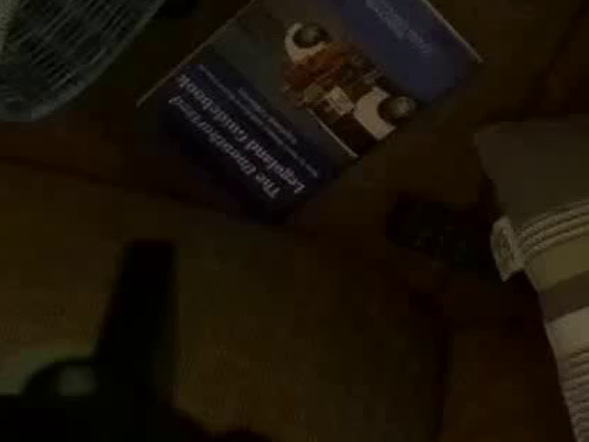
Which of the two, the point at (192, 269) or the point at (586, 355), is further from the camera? point at (192, 269)
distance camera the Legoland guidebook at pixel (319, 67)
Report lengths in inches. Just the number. 32.4
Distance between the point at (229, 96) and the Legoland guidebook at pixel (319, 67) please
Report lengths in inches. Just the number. 3.0
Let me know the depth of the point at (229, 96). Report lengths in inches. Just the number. 33.1
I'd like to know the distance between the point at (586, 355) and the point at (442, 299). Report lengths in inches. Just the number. 7.6
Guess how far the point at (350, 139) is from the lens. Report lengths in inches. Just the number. 33.6
